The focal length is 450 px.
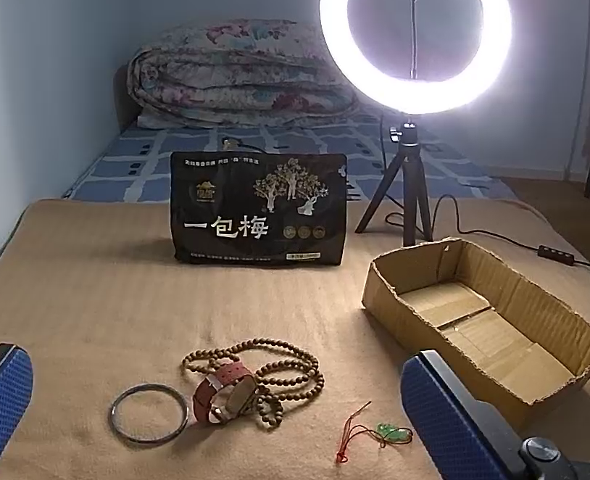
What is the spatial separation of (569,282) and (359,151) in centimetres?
69.8

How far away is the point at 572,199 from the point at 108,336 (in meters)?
2.172

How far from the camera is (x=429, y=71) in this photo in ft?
1.833

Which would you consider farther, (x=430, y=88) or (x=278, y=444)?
(x=430, y=88)

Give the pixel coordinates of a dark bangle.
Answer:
(147, 414)

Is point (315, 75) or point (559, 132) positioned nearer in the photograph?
point (315, 75)

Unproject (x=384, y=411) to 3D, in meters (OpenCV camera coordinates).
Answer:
(0.088, 0.158, 0.390)

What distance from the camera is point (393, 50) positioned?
0.551 metres

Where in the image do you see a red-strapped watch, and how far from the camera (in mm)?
[225,399], 355 mm

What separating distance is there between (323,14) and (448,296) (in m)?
0.386

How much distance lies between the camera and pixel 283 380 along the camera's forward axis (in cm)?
40.9

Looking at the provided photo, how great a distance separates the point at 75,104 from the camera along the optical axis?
880 millimetres

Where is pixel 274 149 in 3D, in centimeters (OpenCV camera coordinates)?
(-5.1, -23.5, 114.3)

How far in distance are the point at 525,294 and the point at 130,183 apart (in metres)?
0.757

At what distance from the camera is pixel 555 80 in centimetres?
189.2

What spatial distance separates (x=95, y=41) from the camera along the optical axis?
974mm

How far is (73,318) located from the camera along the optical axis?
0.462 m

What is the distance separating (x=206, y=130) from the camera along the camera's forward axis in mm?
1282

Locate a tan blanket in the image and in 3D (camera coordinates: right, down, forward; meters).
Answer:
(80,318), at (-0.243, 0.093, 0.466)
